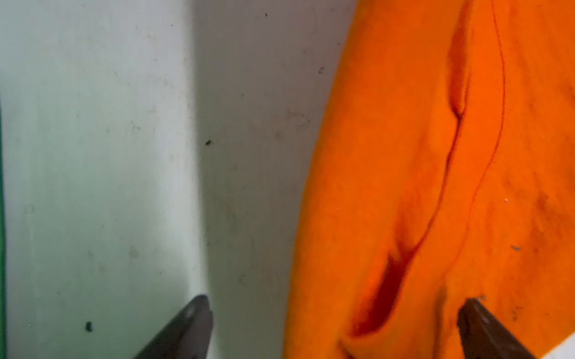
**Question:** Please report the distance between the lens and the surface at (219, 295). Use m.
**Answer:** 0.139 m

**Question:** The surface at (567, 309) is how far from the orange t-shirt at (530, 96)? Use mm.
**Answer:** 81 mm

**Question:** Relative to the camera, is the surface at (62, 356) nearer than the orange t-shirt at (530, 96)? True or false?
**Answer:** False

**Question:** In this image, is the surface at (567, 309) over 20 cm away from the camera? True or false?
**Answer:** False

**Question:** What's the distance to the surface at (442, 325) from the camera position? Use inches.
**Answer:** 4.5 in

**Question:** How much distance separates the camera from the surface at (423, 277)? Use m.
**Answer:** 0.112 m

